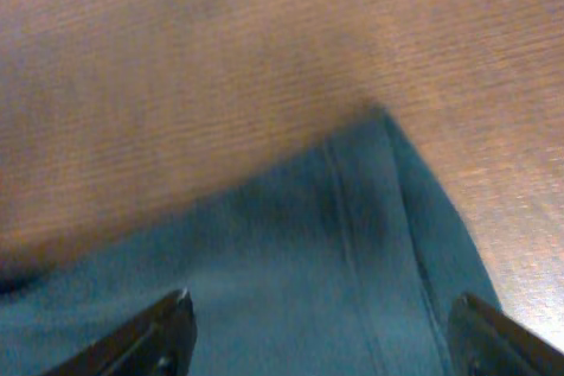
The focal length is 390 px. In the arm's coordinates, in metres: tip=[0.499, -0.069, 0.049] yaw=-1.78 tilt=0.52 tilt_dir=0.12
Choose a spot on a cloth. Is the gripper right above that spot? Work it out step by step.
Cloth: pixel (322, 259)
Spot straight below the gripper: (347, 268)
Gap right in the image ≈ -0.009 m
Gap up in the image ≈ 0.004 m
Image right, in the arm's axes = (cos(yaw), sin(yaw)) = (cos(-1.78), sin(-1.78)) = (-0.208, -0.978)
Image up, in the arm's axes = (-sin(yaw), cos(yaw)) = (0.978, -0.208)
Move = gap right * image right + gap up * image up = -0.009 * (-0.208, -0.978) + 0.004 * (0.978, -0.208) = (0.006, 0.008) m
Goal = tip + move = (0.499, -0.069) + (0.006, 0.008) = (0.505, -0.061) m
Length of the move = sqrt(0.006^2 + 0.008^2) = 0.010 m
Lined up (within 0.02 m)? 0.010 < 0.02, so yes
